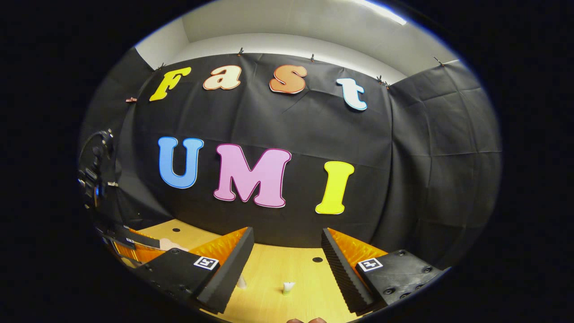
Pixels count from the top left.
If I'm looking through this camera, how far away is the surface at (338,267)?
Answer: About 3 in from the camera.
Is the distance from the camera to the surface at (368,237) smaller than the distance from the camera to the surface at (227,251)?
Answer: No.
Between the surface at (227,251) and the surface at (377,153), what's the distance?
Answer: 32 in or so.
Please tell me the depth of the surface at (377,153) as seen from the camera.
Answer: The camera is 27 in from the surface at (377,153).
